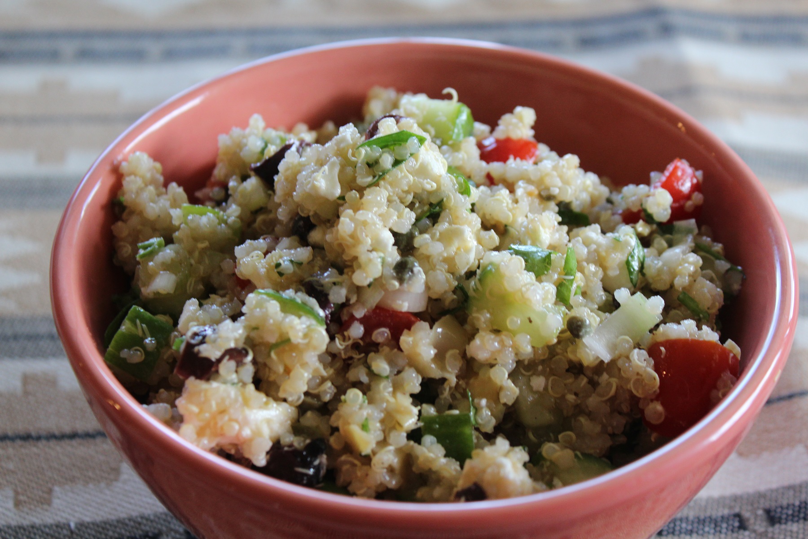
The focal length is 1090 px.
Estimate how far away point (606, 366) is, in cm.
21.6
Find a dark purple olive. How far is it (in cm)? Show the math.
Location: (297, 463)
Edge pixels: (255, 469), (325, 461)
Apparent span = sqrt((325 - 255)^2 + (469 - 461)^2) = 70 px
True span: about 1.3 cm
Depth = focal length * true span / apparent span = 1090 * 1.3 / 70 = 20.2 cm
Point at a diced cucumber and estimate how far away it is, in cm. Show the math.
Location: (514, 309)
Edge pixels: (472, 283), (557, 335)
Apparent span = sqrt((557 - 472)^2 + (335 - 283)^2) = 100 px
True span: about 1.9 cm
Depth = focal length * true span / apparent span = 1090 * 1.9 / 100 = 20.7 cm
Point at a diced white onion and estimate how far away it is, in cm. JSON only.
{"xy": [404, 301], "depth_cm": 20.9}
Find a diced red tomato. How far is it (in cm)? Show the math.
Location: (687, 380)
Edge pixels: (664, 435), (704, 340)
Apparent span = sqrt((704 - 664)^2 + (435 - 340)^2) = 103 px
True span: about 2.0 cm
Depth = focal length * true span / apparent span = 1090 * 2.0 / 103 = 21.2 cm
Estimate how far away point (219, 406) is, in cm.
19.2
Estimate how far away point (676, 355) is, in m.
0.213
